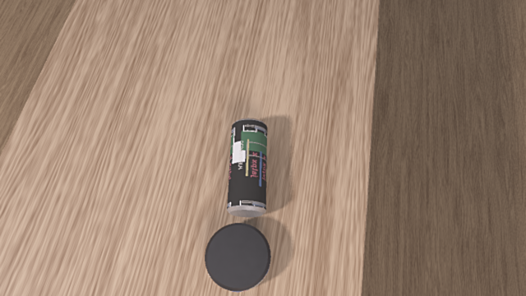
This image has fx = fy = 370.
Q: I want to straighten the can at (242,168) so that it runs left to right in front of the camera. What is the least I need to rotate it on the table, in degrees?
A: 89°
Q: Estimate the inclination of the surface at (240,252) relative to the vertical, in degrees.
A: 90°
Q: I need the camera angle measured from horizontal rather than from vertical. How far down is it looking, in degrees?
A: 67°
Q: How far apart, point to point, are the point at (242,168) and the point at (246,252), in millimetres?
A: 109 mm
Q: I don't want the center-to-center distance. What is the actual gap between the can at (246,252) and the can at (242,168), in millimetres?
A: 13 mm
